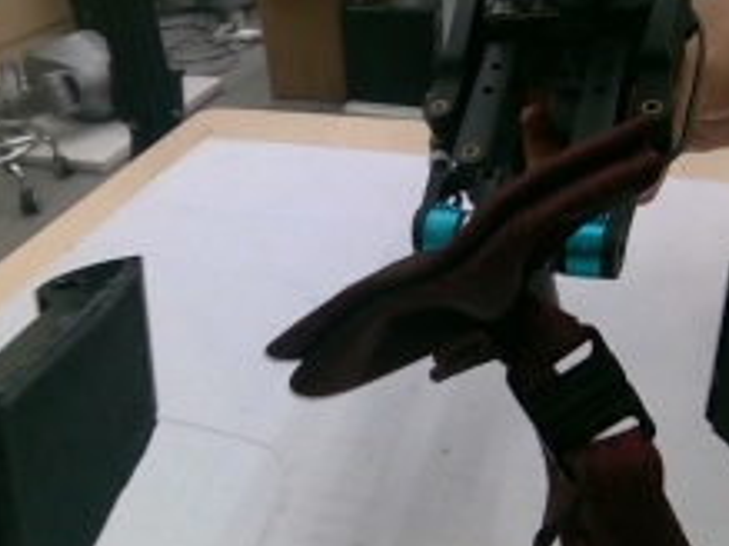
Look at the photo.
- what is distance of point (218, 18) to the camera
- 3.51 m
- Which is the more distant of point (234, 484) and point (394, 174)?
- point (394, 174)
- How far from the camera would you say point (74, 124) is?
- 2.35 m
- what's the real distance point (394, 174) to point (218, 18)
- 3.24 m
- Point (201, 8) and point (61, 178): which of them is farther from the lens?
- point (201, 8)
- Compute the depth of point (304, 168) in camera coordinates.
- 0.60 m
